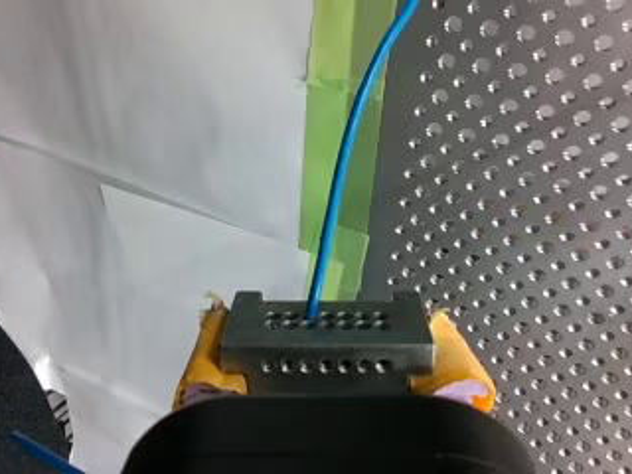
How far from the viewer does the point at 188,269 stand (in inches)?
19.44

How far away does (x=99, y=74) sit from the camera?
0.45m

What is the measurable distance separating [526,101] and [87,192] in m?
0.36

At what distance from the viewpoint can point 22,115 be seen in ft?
1.65

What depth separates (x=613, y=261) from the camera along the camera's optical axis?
36.0 cm

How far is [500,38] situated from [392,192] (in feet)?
0.37

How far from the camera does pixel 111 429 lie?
64.3cm

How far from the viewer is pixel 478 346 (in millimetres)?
412

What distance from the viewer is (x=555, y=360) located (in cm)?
39.4

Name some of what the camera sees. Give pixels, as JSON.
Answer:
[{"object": "grey perforated block connector", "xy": [328, 328]}]

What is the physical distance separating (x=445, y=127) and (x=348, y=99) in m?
0.06

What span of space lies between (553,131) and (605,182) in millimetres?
41

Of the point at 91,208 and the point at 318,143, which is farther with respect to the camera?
the point at 91,208

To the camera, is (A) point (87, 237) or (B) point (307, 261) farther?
(A) point (87, 237)

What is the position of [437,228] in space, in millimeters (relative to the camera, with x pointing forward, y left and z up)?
(390, -80, 6)

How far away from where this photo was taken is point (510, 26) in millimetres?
329

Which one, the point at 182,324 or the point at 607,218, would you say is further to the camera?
the point at 182,324

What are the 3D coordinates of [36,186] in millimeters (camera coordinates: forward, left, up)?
(529, 247, 44)
